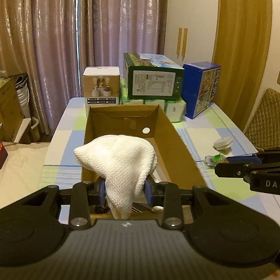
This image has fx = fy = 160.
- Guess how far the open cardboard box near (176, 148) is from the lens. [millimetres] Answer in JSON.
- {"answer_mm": 387}
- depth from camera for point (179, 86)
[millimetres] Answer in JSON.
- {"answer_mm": 565}
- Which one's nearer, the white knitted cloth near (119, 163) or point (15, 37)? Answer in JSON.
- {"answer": "white knitted cloth near (119, 163)"}
